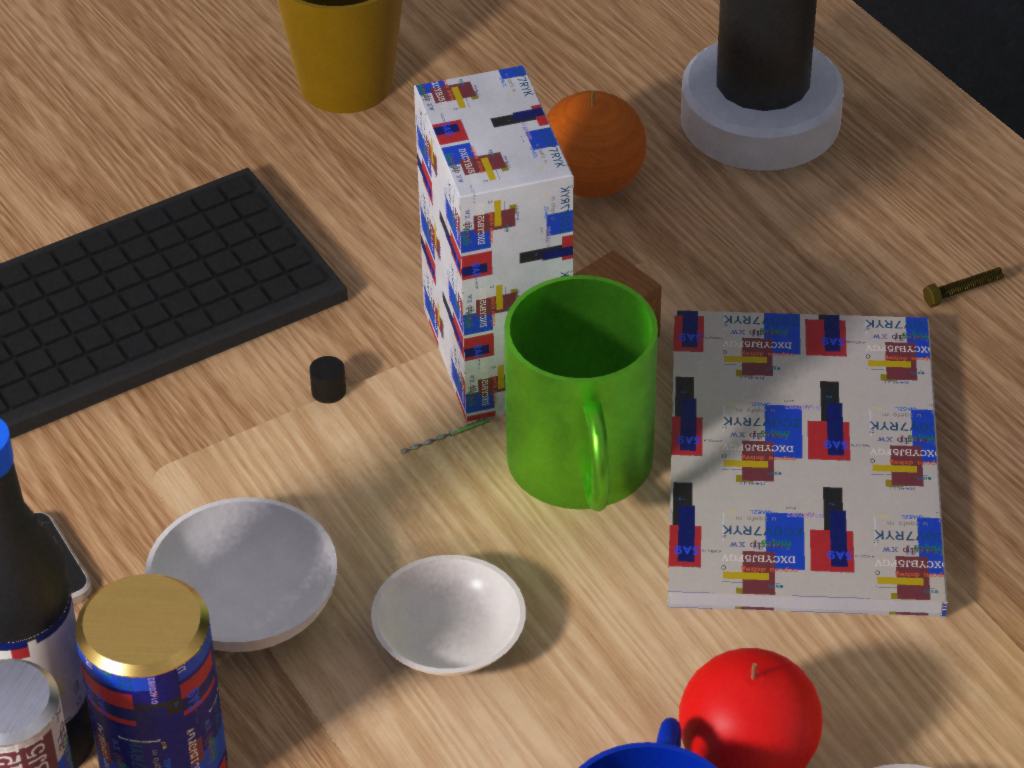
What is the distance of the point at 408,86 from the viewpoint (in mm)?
1923

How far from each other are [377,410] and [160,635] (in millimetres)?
311

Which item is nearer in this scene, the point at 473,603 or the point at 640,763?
the point at 640,763

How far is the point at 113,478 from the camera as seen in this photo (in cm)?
167.9

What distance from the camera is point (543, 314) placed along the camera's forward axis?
65.12 inches

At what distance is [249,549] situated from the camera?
5.347 ft

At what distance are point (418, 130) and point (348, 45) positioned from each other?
20.8 centimetres

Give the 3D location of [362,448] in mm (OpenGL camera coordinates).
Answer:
(-86, -37, -1693)

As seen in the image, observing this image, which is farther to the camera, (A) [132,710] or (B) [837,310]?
(B) [837,310]

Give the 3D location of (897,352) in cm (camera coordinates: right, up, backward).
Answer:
(22.6, 1.8, -172.4)

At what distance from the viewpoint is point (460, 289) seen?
163.6cm

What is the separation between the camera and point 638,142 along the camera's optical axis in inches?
71.41

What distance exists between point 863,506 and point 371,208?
0.39m

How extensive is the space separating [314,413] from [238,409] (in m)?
0.04

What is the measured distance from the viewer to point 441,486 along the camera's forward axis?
1.67m

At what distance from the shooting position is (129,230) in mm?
1802

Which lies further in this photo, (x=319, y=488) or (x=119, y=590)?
(x=319, y=488)
